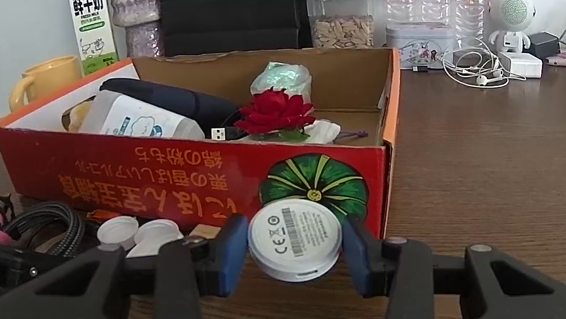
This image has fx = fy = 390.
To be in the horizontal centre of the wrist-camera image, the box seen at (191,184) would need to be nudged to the right.
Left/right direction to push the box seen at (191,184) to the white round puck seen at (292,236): right.
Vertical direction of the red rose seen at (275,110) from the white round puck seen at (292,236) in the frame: up
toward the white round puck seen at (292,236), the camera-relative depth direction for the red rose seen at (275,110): closer
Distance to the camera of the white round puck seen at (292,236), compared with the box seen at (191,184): closer.
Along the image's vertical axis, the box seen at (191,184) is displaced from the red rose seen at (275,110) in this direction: down.
